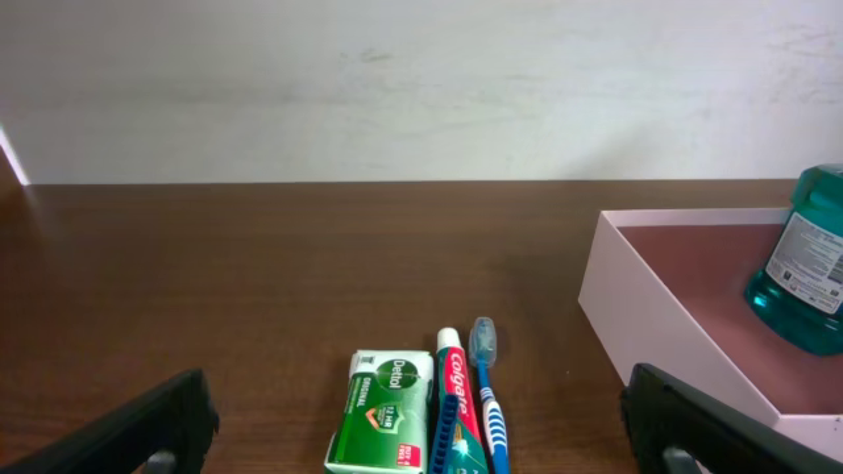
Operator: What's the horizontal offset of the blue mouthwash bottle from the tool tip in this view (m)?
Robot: 0.289 right
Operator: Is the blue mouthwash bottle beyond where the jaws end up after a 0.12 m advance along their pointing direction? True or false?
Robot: true
